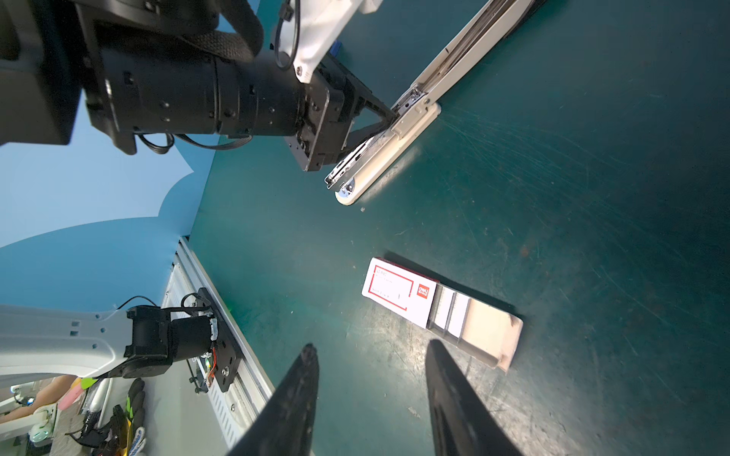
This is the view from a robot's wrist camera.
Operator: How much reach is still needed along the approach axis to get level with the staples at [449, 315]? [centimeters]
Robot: about 9.3 cm
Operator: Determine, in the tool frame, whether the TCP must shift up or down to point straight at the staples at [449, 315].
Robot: down
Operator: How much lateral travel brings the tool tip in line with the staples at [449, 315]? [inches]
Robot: 2.9 in to the right
